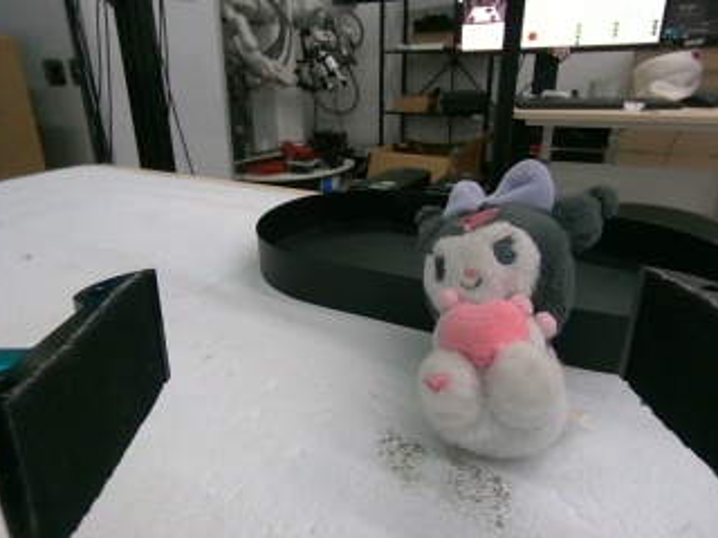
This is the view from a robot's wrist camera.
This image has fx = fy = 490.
Q1. Give the depth of the surface at (x=95, y=25) relative to the camera. Round it.
A1. About 1.4 m.

Q2. When you look at this picture and think about how far things are from the camera, which would you say is nearer, the surface at (x=566, y=104) or the surface at (x=683, y=469)?
A2. The surface at (x=683, y=469).

Q3. Can you tell me which is farther away, the surface at (x=564, y=32) or the surface at (x=425, y=126)?
A3. The surface at (x=425, y=126).

